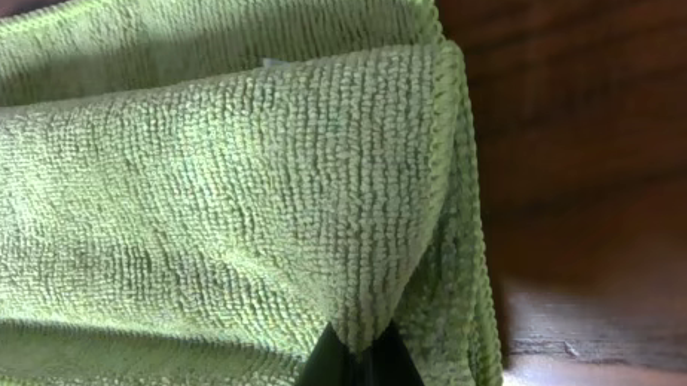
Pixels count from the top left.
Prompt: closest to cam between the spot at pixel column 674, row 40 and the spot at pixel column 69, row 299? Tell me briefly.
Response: The spot at pixel column 674, row 40 is in front.

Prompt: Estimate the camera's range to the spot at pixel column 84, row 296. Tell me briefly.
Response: It's roughly 5.2 inches from the lens.

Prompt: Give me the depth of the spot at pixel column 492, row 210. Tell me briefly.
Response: The depth is 4.0 inches.

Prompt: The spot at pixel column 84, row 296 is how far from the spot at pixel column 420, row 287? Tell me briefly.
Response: Just about 3.7 inches.

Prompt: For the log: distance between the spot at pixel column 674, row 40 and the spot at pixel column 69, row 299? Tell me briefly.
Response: About 6.1 inches.

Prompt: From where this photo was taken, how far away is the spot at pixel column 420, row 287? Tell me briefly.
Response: Estimated at 3.7 inches.

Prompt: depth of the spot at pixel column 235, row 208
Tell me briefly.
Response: Approximately 4.0 inches.

